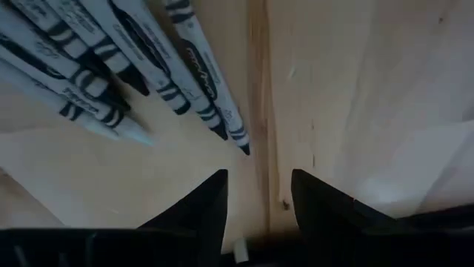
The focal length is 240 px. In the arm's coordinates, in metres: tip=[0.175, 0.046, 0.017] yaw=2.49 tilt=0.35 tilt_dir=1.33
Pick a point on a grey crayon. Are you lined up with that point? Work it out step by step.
Grey crayon: pixel (20, 35)
Going straight down, the gripper lands at: (251, 138)
Error right in the picture: about -0.082 m
Error up in the picture: about 0.058 m
Picture right, in the arm's axes = (cos(yaw), sin(yaw)) = (cos(2.49), sin(2.49)) = (-0.795, 0.606)
Picture up, in the arm's axes = (-sin(yaw), cos(yaw)) = (-0.606, -0.795)
Move = error right * picture right + error up * picture up = -0.082 * (-0.795, 0.606) + 0.058 * (-0.606, -0.795) = (0.030, -0.096) m
Target = tip + move = (0.175, 0.046) + (0.030, -0.096) = (0.205, -0.050) m
Length of the move = sqrt(0.030^2 + (-0.096)^2) = 0.101 m
Lined up (within 0.02 m)? 0.101 >= 0.02, so no
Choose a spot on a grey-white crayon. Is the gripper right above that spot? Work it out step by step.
Grey-white crayon: pixel (137, 53)
Going straight down, the gripper lands at: (251, 138)
Error right in the picture: about -0.046 m
Error up in the picture: about 0.050 m
Picture right, in the arm's axes = (cos(yaw), sin(yaw)) = (cos(2.49), sin(2.49)) = (-0.795, 0.606)
Picture up, in the arm's axes = (-sin(yaw), cos(yaw)) = (-0.606, -0.795)
Move = error right * picture right + error up * picture up = -0.046 * (-0.795, 0.606) + 0.050 * (-0.606, -0.795) = (0.006, -0.068) m
Target = tip + move = (0.175, 0.046) + (0.006, -0.068) = (0.181, -0.022) m
Length of the move = sqrt(0.006^2 + (-0.068)^2) = 0.068 m
Lined up (within 0.02 m)? 0.068 >= 0.02, so no
